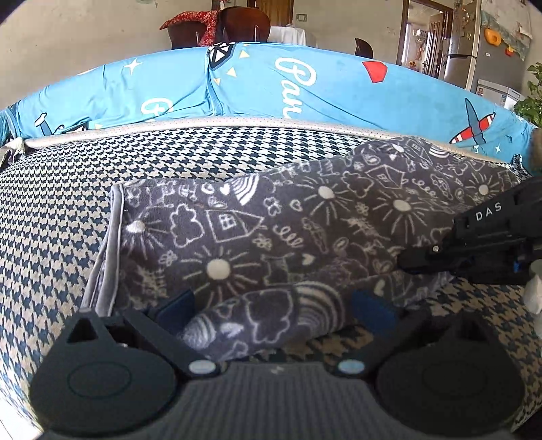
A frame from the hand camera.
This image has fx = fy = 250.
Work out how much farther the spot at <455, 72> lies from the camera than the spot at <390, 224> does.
Roughly 1317 mm.
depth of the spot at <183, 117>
Roughly 461 mm.
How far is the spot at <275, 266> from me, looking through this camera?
Roughly 180 mm.
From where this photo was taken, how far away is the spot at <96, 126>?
Roughly 438 mm.
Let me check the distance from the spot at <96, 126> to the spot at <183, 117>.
Roughly 226 mm.
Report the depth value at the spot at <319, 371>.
Roughly 59 mm.
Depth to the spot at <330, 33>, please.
Roughly 2959 mm.
